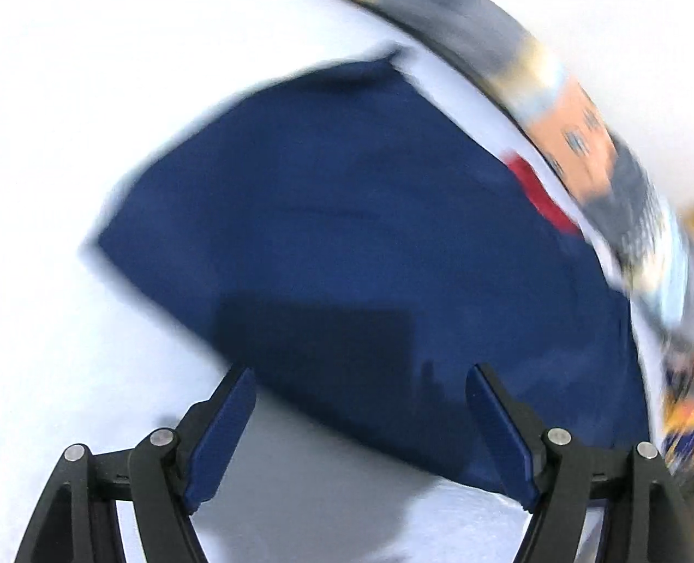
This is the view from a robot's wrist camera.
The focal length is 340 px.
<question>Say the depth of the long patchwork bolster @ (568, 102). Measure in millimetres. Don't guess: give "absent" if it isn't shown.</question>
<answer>384 millimeters.</answer>
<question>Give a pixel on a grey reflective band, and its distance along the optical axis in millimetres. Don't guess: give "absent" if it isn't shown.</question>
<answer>absent</answer>
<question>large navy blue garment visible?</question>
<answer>Yep.</answer>
